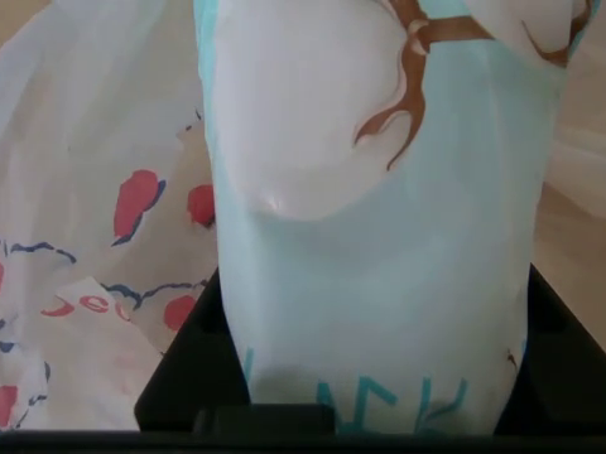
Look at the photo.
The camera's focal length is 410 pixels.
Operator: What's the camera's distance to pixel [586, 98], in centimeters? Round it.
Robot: About 16cm.
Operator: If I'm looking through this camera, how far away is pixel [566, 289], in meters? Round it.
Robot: About 0.17m.
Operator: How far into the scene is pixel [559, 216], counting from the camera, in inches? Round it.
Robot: About 6in.
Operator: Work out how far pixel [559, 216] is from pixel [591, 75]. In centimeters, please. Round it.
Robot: About 6cm.
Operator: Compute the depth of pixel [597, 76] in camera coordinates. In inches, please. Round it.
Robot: About 6in.
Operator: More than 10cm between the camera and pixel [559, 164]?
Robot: Yep.
